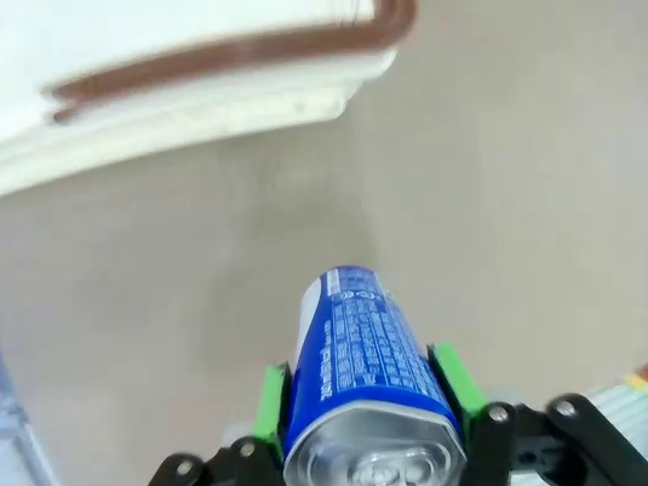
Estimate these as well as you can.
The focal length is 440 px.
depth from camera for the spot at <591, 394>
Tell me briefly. The camera is 445 mm from the spot at <591, 394>.
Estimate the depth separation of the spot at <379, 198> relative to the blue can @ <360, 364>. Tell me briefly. The spot at <379, 198> is farther by 273 mm.
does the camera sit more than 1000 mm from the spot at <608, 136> no
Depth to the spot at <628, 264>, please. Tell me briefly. The spot at <628, 264> sits about 420 mm away.
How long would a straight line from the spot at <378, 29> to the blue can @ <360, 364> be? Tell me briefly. Around 140 mm, point to point.
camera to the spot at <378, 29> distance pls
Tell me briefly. Its depth is about 175 mm.
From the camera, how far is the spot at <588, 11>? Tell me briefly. It's roughly 371 mm from the lens.
